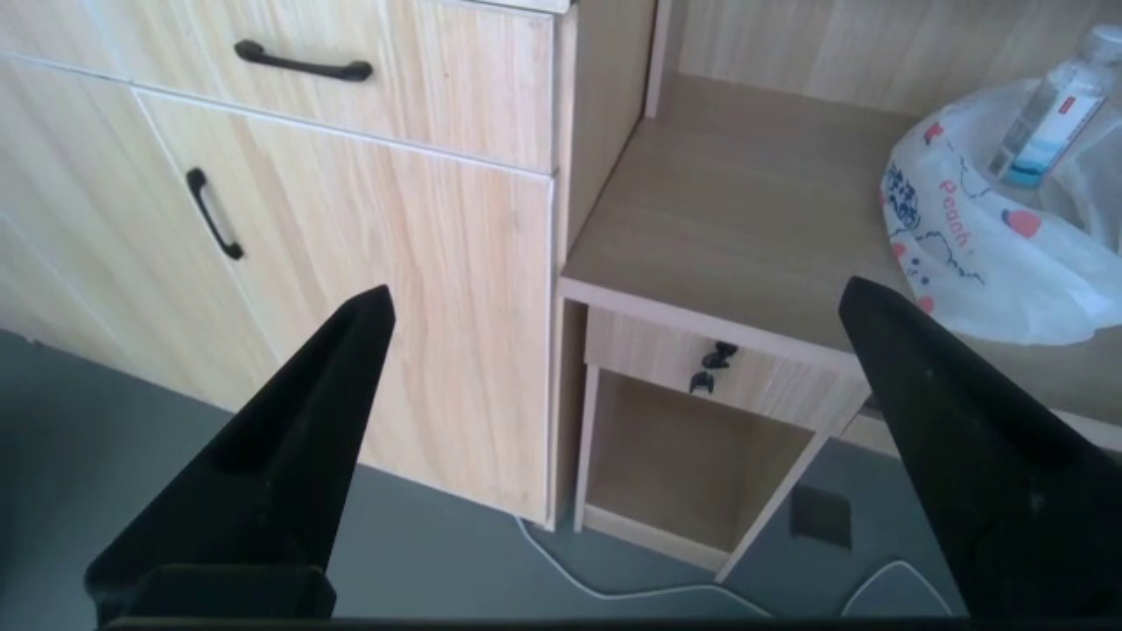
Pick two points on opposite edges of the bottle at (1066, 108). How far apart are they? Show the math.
Physical size ≈ 5.1 cm
Edges: (1039, 87), (1084, 123)
Apparent size = √((1084 − 1039)² + (123 − 87)²) = 58 px
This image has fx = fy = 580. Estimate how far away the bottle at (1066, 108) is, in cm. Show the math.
Distance from the camera = focal length × physical size / apparent size = 580 × 5.1 / 58 = 51.0 cm
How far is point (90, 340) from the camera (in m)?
1.078
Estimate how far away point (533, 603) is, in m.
0.974
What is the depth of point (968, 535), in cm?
8.9
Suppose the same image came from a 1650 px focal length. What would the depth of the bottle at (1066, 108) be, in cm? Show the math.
Distance from the camera = focal length × physical size / apparent size = 1650 × 5.1 / 58 = 145.1 cm
